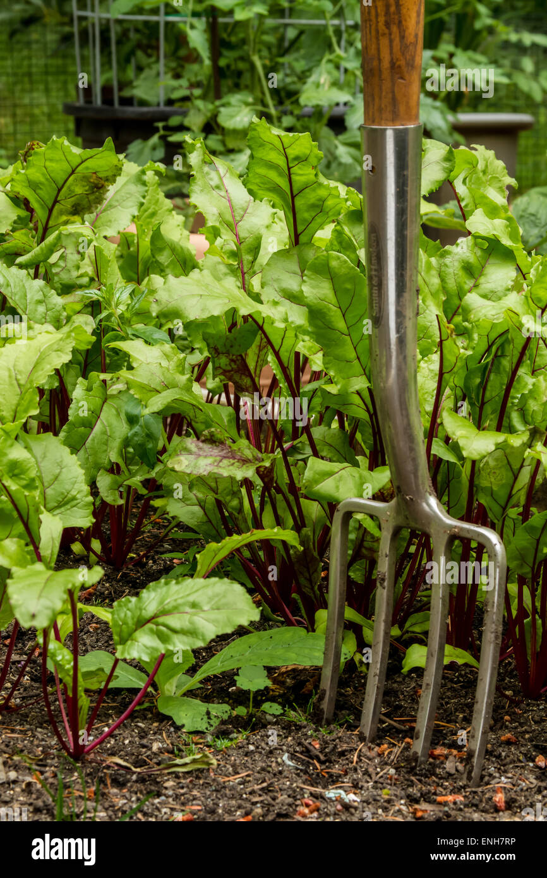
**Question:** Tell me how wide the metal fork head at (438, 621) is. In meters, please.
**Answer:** It's about 0.131 m across.

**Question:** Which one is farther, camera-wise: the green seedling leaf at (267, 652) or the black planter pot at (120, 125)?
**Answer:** The black planter pot lies farther out.

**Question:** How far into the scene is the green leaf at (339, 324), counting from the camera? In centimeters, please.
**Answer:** The camera is 102.8 cm from the green leaf at (339, 324).

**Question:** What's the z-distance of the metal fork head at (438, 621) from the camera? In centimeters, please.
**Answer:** 97.5 cm, roughly.

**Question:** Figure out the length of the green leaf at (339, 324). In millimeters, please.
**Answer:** Roughly 129 mm.

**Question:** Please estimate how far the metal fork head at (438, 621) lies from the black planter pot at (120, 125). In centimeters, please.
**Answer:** It's about 152.4 cm.

